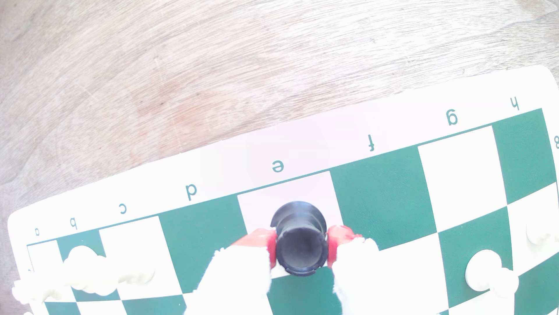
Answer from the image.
Q1. Guess how far the surface at <219, 94> is from the lens.
A1. 146 mm.

Q2. How much distance lies between the surface at <34, 238> and the surface at <219, 94>, point to point?
A2. 145 mm.

Q3. Less than 300 mm from the camera: is that where the surface at <123, 166> is?
A3. Yes.

Q4. What distance is the surface at <21, 277> from the camera at?
A4. 154 mm.

Q5. Length of the straight line joining the surface at <43, 290> and the surface at <21, 277>?
A5. 95 mm.

